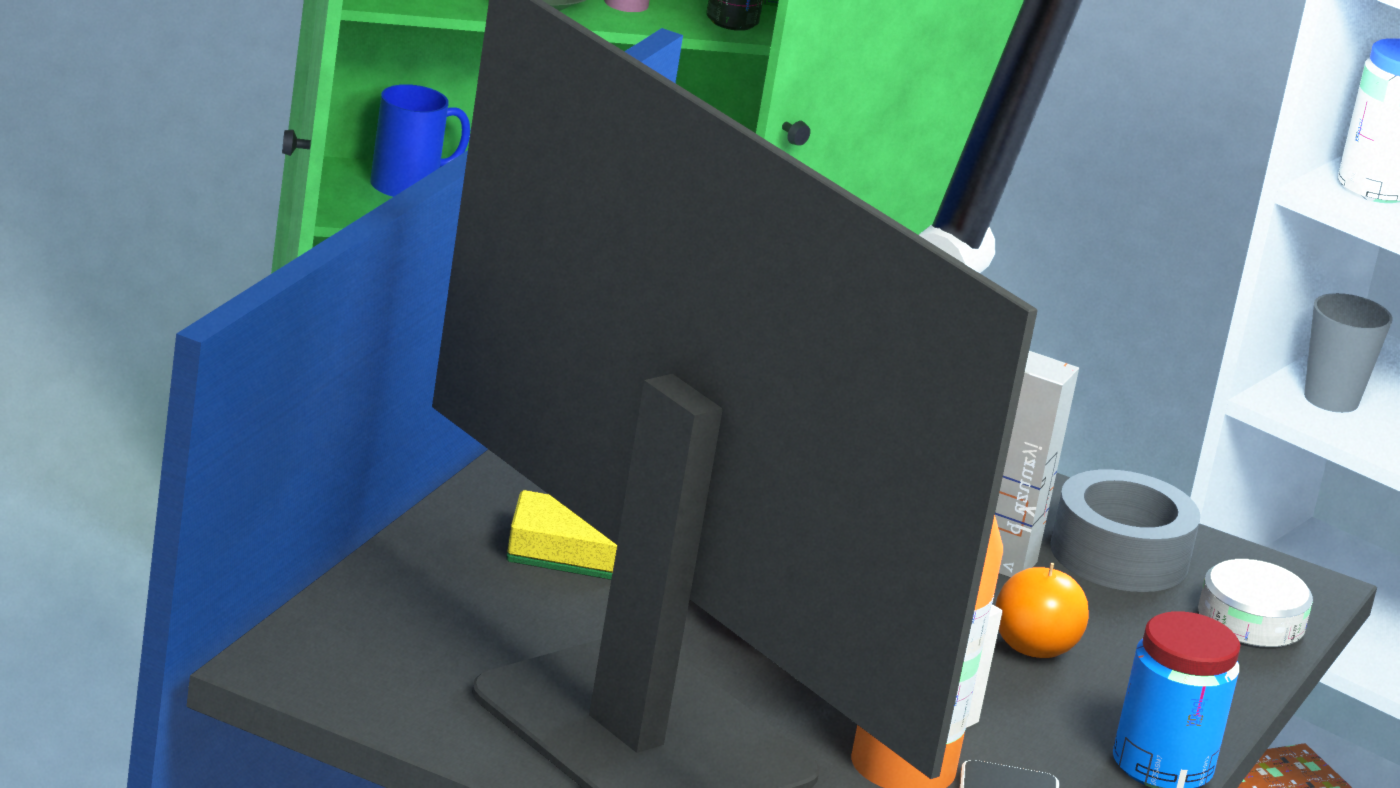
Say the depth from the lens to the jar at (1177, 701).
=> 3.05 meters
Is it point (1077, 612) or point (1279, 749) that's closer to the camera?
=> point (1077, 612)
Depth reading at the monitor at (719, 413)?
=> 2.90 meters
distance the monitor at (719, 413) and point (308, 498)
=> 0.40 meters
